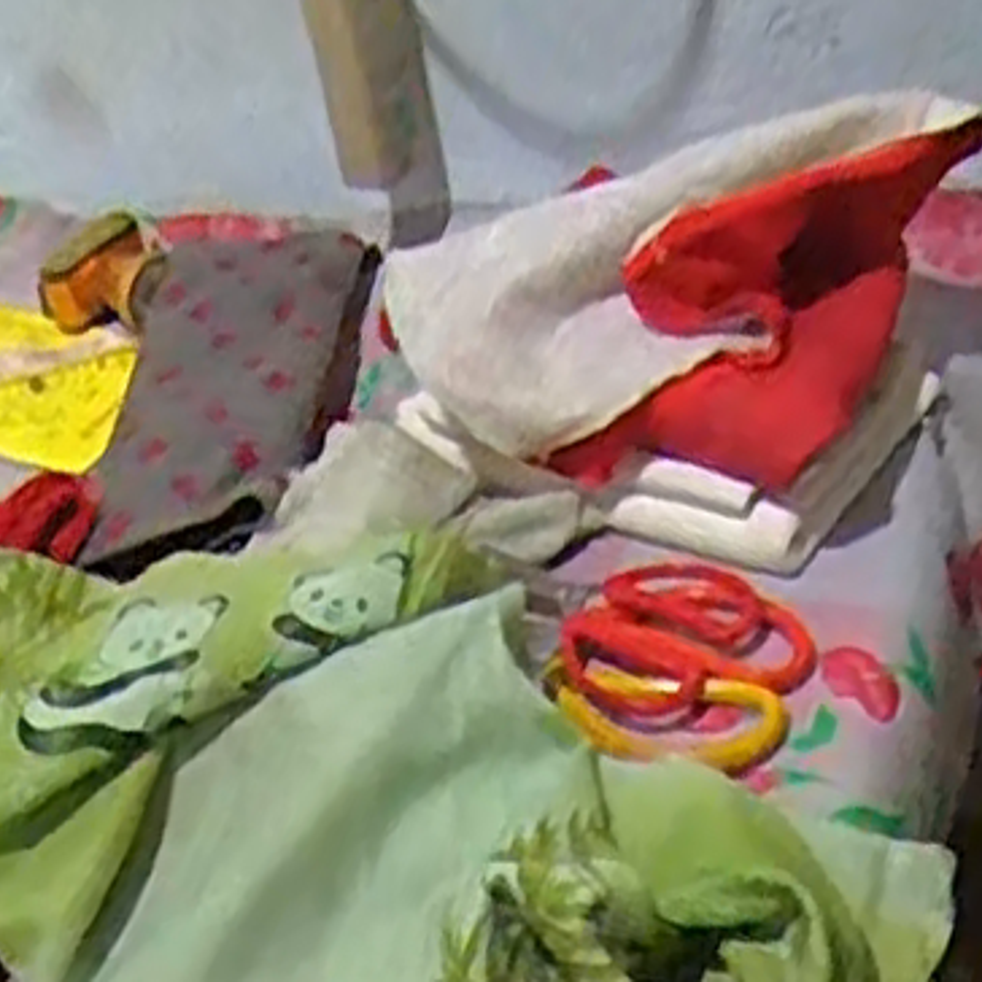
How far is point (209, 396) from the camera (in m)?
0.887
